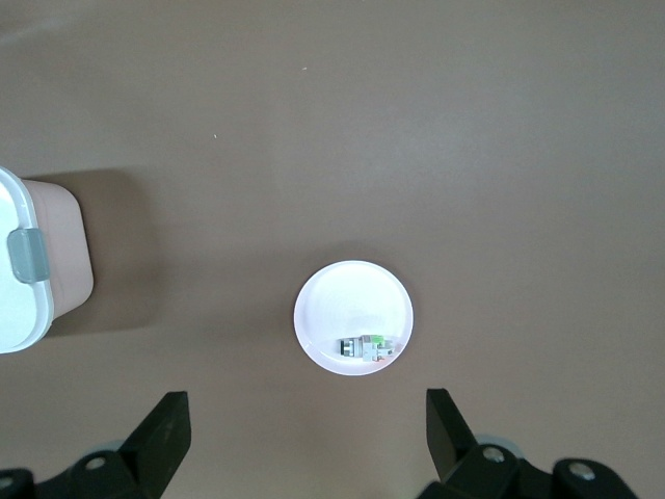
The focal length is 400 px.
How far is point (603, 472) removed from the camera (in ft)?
0.306

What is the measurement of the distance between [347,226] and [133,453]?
52.1 centimetres

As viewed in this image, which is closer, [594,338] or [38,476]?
[594,338]

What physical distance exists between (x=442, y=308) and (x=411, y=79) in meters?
0.349

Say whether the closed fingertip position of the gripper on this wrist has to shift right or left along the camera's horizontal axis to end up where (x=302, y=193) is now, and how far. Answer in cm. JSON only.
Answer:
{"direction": "left", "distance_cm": 3.8}

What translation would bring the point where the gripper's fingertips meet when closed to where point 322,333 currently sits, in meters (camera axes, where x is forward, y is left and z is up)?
(0.474, 0.008, -0.070)

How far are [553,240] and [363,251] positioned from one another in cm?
29.2

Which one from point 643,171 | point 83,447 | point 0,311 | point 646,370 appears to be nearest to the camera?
point 0,311

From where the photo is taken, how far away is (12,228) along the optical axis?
47.4cm

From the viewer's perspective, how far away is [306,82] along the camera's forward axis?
591 millimetres

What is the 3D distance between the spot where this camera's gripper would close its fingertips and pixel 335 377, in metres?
0.511

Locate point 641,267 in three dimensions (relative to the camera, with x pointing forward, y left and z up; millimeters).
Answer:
(615, -474, -26)

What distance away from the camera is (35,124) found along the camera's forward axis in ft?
2.004

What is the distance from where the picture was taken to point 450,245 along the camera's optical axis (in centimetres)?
61.9

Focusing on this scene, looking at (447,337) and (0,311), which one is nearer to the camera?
(0,311)

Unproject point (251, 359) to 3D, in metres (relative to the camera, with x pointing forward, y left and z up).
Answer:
(0.654, 0.135, -0.176)

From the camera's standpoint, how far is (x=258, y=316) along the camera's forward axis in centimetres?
64.4

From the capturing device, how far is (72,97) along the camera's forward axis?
604 millimetres

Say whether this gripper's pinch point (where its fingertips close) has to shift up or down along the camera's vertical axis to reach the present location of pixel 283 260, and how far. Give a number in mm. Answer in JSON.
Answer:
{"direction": "up", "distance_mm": 45}

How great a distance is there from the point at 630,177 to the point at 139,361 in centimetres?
82.1

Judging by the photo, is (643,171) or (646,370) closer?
(643,171)

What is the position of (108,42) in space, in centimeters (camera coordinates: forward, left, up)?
(59.1, 33.6, 31.0)

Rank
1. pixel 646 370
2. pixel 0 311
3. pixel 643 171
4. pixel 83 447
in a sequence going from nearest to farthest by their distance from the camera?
pixel 0 311
pixel 643 171
pixel 646 370
pixel 83 447

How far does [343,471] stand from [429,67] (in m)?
0.660

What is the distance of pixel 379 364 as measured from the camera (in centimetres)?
62.9

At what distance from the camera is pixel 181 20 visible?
1.915 feet

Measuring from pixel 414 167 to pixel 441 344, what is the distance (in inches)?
11.07
